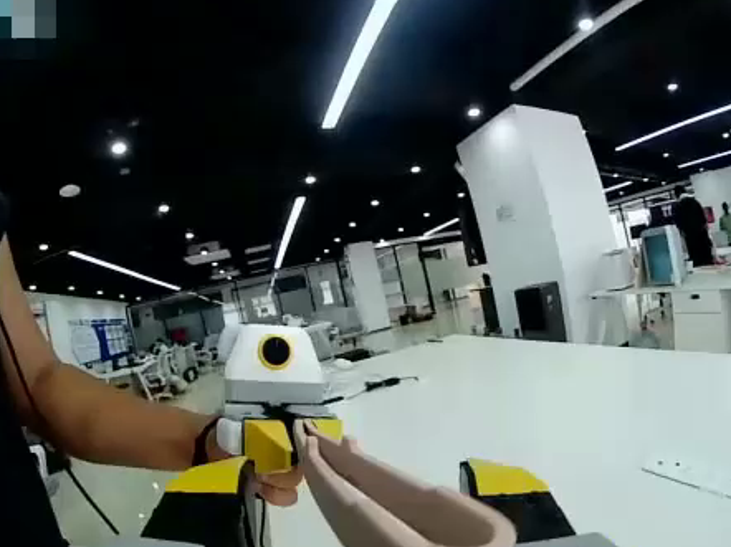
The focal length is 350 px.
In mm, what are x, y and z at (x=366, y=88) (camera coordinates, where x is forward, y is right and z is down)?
(2672, 13, -1579)

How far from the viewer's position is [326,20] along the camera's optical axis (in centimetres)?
186.5

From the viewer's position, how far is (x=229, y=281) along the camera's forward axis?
515.6 centimetres

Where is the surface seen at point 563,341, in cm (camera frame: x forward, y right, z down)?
(263.2, 171.1, 54.4)

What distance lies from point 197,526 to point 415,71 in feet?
10.08

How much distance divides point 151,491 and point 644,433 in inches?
124.07

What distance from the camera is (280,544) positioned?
0.42 metres

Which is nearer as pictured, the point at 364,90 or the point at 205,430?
the point at 205,430

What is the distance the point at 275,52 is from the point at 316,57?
0.31 m

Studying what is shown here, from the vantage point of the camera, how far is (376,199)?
16.938 ft

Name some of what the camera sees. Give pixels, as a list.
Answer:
- table [662, 440]

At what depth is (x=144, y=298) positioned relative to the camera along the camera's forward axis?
4971 millimetres

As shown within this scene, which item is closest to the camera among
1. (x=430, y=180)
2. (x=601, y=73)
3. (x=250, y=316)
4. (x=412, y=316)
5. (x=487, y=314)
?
(x=601, y=73)

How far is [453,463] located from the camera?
0.60 meters

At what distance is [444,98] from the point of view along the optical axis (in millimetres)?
2947

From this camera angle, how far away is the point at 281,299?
528.3 centimetres

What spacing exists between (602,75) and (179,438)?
409.2 cm

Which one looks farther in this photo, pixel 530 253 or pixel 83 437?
pixel 530 253
